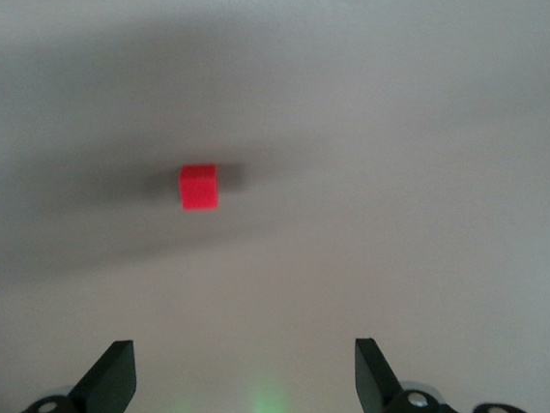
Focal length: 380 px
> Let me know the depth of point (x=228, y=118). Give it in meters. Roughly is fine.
about 0.37 m
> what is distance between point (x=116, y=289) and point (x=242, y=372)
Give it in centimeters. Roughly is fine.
about 23 cm
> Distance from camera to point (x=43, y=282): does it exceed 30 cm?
yes
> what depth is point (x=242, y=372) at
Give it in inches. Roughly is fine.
about 22 in
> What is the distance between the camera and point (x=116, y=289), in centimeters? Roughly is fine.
about 46 cm
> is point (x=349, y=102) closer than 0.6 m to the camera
yes
